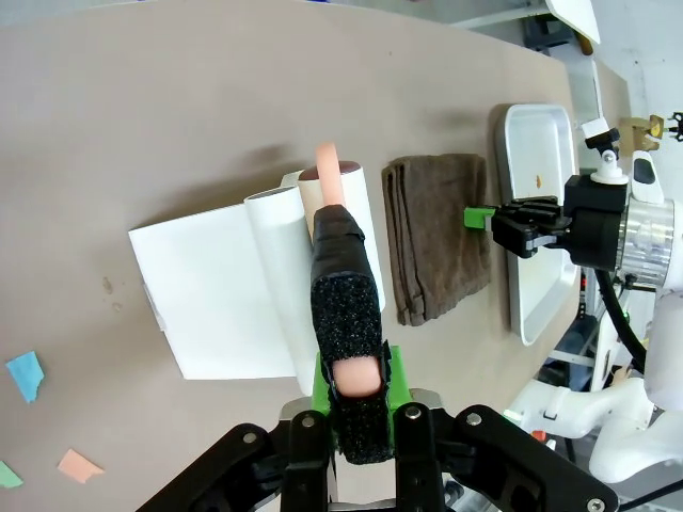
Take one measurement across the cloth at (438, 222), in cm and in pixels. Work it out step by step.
True span ≈ 16.3 cm
Opposite edges: (432, 156), (446, 310)
Span in the image = sqrt((446 - 432)^2 + (310 - 156)^2) = 155 px
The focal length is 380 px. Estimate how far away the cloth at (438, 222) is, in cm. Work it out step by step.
Depth = focal length * true span / span in the image = 380 * 16.3 / 155 = 40.0 cm
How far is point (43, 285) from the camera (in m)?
0.170
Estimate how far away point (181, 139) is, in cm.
21.6
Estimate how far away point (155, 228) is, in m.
0.198
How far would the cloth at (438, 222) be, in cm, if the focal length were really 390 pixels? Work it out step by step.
Depth = focal length * true span / span in the image = 390 * 16.3 / 155 = 41.0 cm
